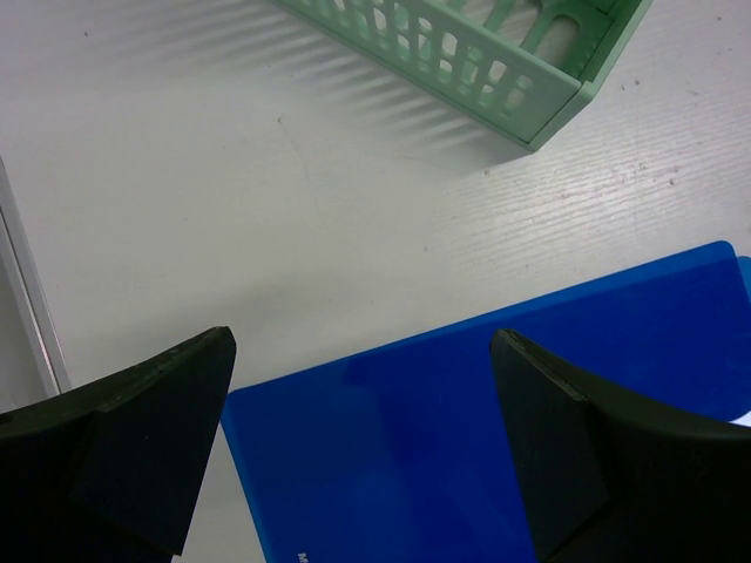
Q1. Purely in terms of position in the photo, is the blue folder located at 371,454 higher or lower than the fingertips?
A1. lower

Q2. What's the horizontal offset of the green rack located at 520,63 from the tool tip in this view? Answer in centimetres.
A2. 6.1 cm right

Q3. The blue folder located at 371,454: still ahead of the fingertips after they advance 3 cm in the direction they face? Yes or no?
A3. no

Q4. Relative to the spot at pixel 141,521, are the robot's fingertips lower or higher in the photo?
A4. higher

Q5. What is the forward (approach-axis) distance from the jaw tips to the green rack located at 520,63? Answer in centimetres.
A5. 9.7 cm

